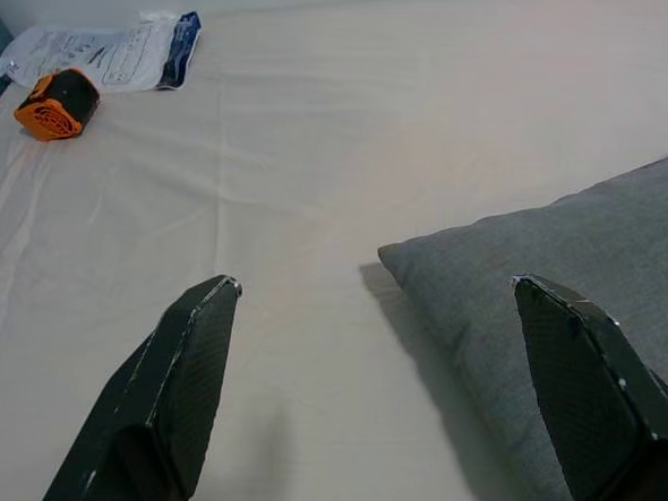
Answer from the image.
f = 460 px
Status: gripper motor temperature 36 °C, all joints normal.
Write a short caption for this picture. Gripper reaching toward a grey cushion
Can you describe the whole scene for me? Two dark gripper fingers reach in from the bottom of the view over a pale, lightly creased surface. A grey cushion lies on the right, partly behind one finger. In the top left corner are a small orange and black object and a crumpled white and dark blue plastic package with printing on it.
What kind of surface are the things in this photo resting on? They are resting on a broad, pale surface that looks like it is covered with a white sheet.
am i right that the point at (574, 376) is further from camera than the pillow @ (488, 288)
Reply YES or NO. NO.
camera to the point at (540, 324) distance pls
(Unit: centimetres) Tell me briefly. Approximately 9.8 centimetres.
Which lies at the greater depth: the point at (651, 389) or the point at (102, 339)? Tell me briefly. The point at (102, 339), by depth.
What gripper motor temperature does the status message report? 36 °C
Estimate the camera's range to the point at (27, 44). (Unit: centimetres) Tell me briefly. 75.4 centimetres from the camera.
